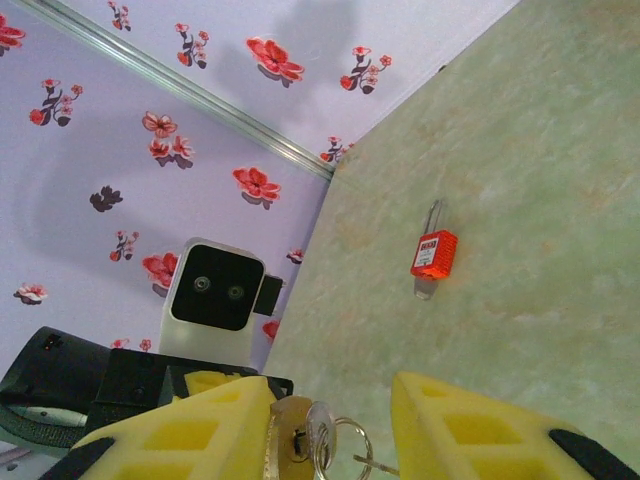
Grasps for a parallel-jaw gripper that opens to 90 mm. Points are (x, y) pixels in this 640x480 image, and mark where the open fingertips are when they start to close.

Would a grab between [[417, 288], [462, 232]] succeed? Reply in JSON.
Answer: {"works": true}

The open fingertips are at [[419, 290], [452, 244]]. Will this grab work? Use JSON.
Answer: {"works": false, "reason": "finger_hits_object"}

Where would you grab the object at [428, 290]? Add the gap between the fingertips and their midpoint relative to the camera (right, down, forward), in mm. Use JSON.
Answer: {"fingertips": [[442, 296], [456, 217]], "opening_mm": 89, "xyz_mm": [128, 15, 393]}

